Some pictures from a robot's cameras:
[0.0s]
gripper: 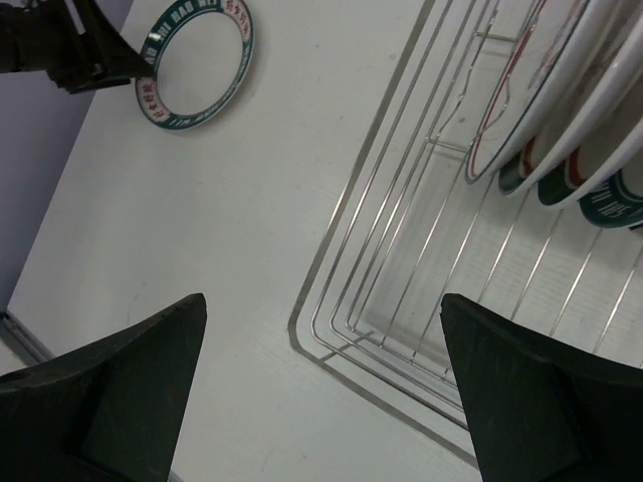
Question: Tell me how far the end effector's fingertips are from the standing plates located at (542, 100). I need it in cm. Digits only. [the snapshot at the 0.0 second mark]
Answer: 16.1

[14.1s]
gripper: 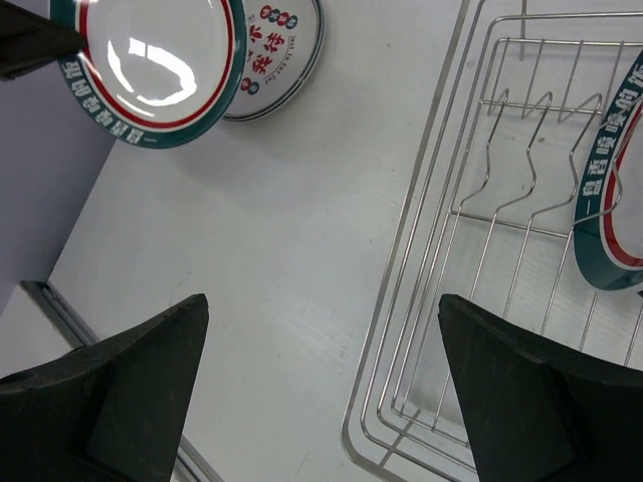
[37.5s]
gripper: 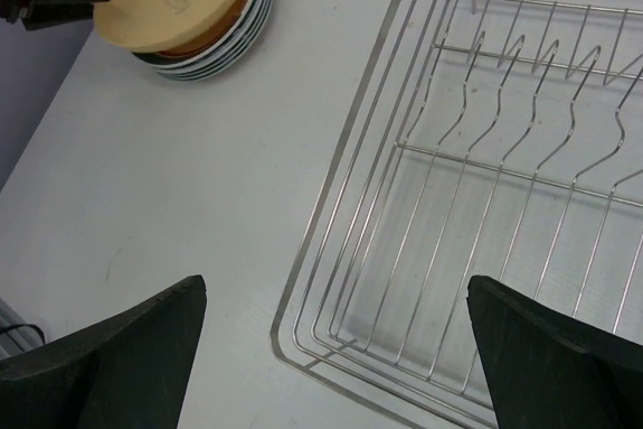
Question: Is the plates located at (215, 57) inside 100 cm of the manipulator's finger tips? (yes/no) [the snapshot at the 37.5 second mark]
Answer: Yes.

